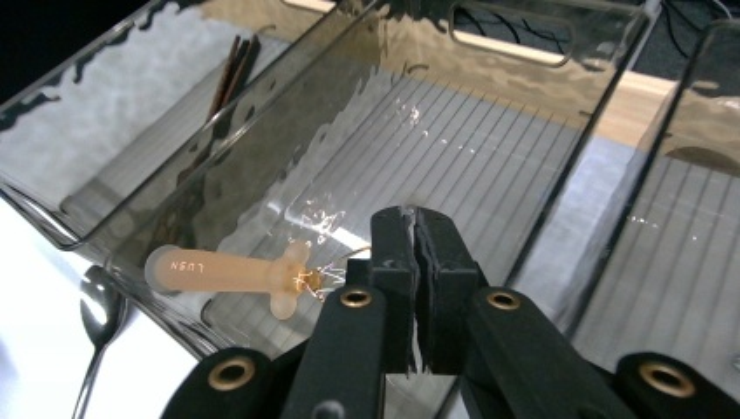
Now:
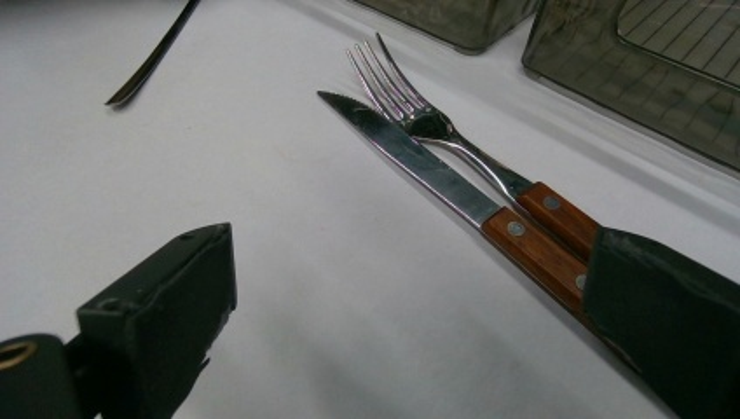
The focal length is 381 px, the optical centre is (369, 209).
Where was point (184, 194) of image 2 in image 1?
out of view
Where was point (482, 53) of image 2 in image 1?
out of view
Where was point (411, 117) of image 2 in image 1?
out of view
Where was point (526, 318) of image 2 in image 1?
out of view
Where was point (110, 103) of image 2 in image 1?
out of view
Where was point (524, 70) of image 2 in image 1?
out of view
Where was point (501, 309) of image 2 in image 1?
out of view
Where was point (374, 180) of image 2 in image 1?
out of view
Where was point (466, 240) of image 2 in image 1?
out of view
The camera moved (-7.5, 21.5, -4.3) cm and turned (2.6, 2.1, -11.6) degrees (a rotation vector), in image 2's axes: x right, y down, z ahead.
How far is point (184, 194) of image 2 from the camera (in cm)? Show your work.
Match in image 1: out of view, so can't triangulate
Depth ≈ 15.5 cm
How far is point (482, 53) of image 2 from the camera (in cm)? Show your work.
Match in image 1: out of view, so can't triangulate
Depth ≈ 20.6 cm
